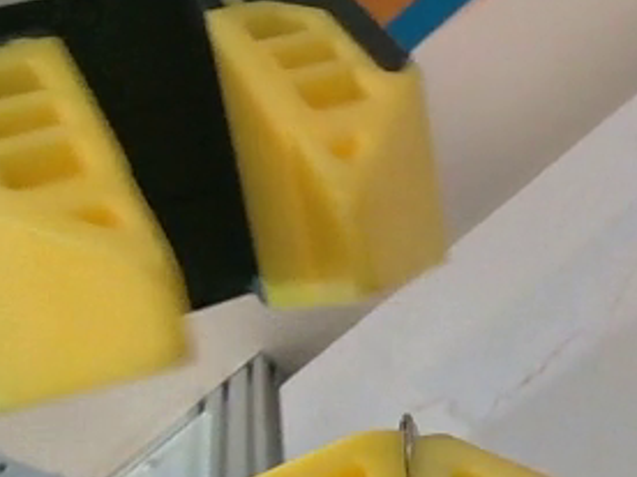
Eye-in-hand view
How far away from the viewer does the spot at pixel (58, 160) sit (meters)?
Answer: Looks like 0.126m.
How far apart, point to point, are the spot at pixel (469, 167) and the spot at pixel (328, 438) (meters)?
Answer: Around 0.262m, point to point.
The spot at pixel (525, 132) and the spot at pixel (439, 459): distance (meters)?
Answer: approx 0.713m
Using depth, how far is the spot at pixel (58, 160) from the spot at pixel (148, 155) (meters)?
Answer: I get 0.054m.
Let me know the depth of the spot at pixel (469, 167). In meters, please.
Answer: Somewhere near 0.780m.
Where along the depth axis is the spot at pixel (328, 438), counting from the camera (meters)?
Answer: The camera is 0.674m from the spot at pixel (328, 438).
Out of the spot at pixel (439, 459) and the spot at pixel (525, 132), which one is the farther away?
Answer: The spot at pixel (525, 132) is the more distant one.
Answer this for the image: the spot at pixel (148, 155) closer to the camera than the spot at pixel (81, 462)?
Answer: Yes
